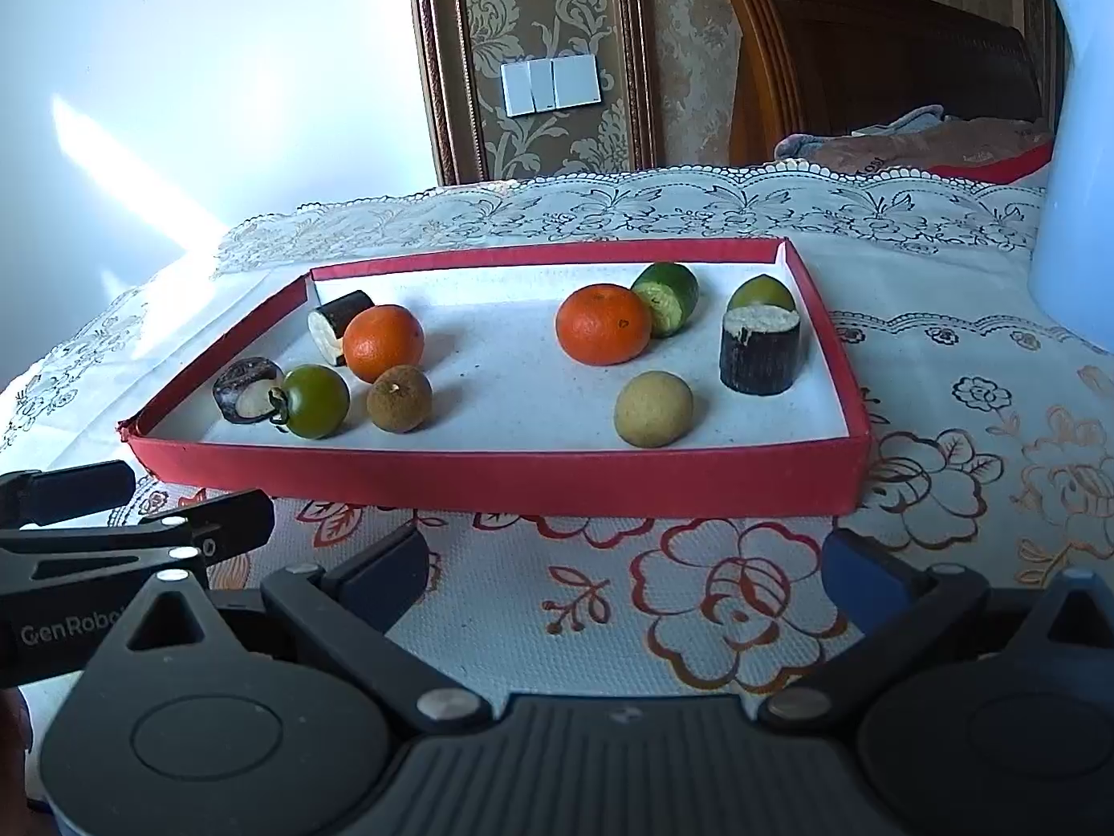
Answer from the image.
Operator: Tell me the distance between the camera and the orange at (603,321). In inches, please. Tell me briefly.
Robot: Roughly 10.5 inches.
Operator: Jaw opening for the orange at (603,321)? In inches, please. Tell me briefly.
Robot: Somewhere near 1.7 inches.
